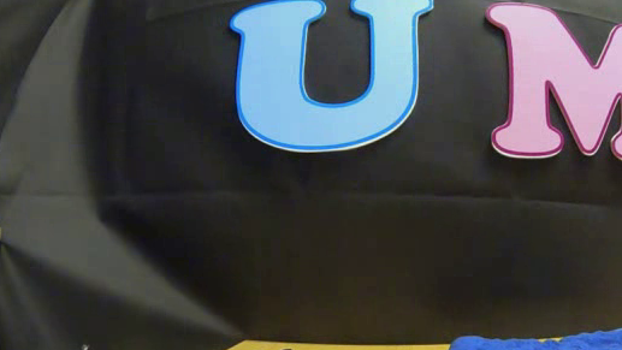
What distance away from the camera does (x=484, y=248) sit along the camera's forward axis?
545 millimetres

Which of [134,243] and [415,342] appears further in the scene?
[134,243]

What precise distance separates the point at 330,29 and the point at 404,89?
0.582ft

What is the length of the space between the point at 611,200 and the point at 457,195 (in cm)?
27.4

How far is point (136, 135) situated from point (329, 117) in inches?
14.03

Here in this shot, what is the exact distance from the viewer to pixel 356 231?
0.59m

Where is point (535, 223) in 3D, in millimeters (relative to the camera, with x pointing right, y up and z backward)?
(352, -75, -527)

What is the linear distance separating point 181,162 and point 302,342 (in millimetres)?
409

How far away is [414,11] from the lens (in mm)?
585

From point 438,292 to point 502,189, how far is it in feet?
0.71

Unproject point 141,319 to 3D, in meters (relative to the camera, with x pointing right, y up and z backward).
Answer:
(-0.331, -0.273, -0.622)

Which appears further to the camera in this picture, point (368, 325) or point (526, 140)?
point (368, 325)

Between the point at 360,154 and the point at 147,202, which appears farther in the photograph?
the point at 147,202

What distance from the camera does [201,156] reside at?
63.6 centimetres

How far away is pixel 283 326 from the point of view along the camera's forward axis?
0.62 metres

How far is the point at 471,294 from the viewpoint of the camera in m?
0.55

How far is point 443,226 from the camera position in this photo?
56.0cm

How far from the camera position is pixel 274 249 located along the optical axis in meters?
0.62

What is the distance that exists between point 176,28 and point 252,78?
23.4 cm

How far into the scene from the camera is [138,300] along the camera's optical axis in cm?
63.2

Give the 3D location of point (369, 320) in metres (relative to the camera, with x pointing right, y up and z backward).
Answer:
(0.091, -0.271, -0.585)
